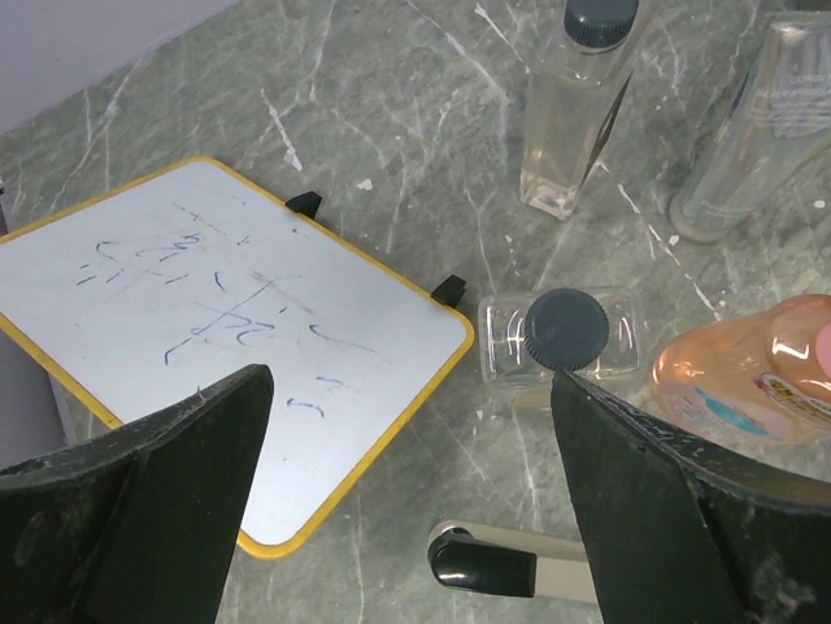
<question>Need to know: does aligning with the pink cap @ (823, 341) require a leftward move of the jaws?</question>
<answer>No.</answer>
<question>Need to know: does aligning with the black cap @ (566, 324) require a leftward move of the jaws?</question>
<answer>No.</answer>
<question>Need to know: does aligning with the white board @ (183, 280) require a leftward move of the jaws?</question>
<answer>Yes.</answer>
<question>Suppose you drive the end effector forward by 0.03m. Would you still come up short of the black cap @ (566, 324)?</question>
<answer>Yes.</answer>
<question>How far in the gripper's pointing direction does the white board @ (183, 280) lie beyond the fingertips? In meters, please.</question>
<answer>The white board @ (183, 280) is 0.162m ahead.</answer>
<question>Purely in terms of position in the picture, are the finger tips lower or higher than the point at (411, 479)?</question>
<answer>The finger tips are higher in the picture.</answer>
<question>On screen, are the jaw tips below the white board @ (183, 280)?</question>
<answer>Yes.</answer>
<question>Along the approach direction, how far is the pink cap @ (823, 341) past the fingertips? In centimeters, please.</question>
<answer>Still 4.1cm.</answer>
